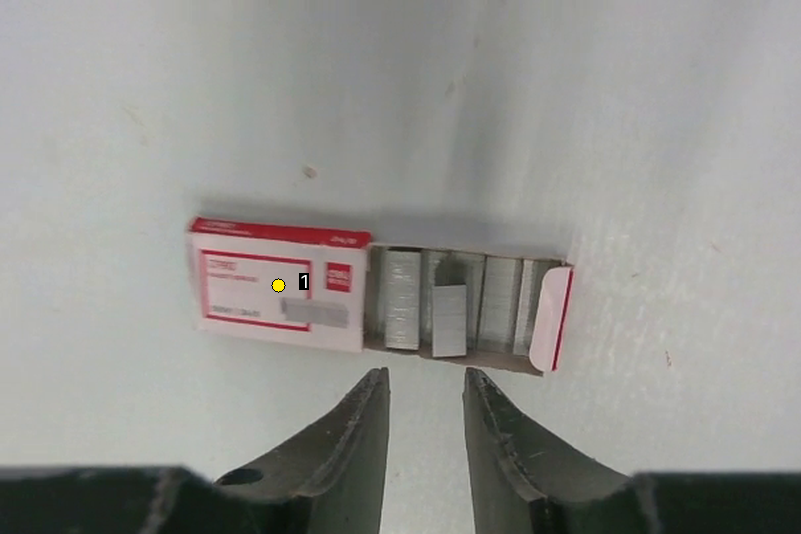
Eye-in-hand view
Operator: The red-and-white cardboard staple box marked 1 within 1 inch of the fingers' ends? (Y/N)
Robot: N
